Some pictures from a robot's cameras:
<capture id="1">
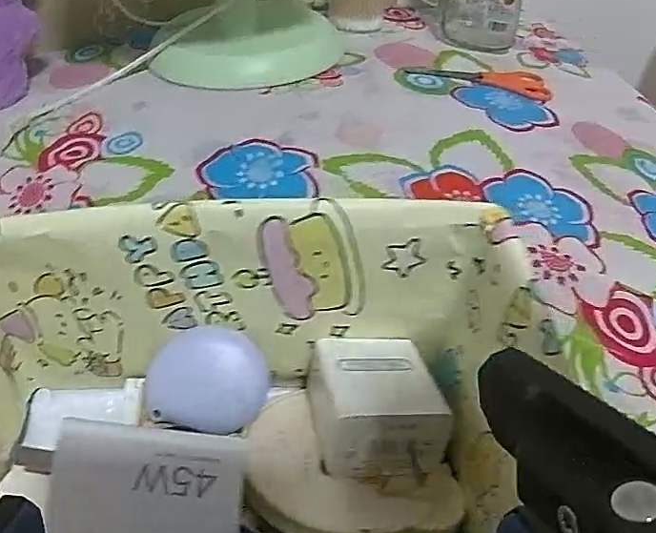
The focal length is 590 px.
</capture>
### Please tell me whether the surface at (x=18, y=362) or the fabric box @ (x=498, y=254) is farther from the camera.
The surface at (x=18, y=362).

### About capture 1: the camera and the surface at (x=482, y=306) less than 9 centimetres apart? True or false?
False.

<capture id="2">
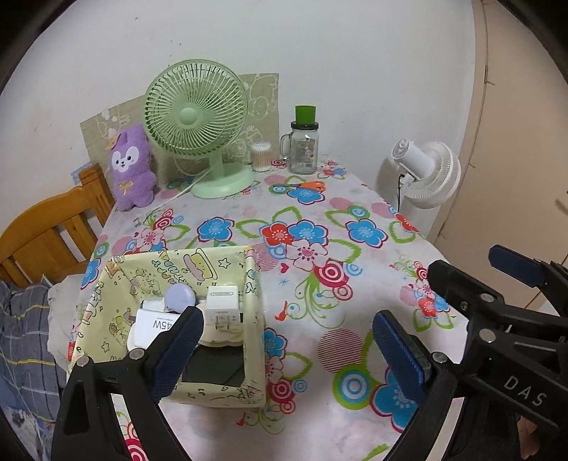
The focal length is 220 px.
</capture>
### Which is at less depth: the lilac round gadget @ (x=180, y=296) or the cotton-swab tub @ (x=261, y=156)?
The lilac round gadget.

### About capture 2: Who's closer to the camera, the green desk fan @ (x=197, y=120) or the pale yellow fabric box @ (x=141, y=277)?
The pale yellow fabric box.

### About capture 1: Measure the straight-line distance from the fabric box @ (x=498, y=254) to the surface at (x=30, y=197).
29.5 centimetres.

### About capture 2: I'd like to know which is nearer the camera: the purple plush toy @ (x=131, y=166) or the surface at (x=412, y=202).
The purple plush toy @ (x=131, y=166).

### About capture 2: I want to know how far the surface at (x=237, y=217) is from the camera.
43.0 centimetres.

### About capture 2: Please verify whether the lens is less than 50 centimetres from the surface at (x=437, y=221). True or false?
False.

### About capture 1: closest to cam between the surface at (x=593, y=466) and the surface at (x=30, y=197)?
The surface at (x=593, y=466).

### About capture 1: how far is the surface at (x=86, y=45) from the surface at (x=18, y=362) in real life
42.3 centimetres.

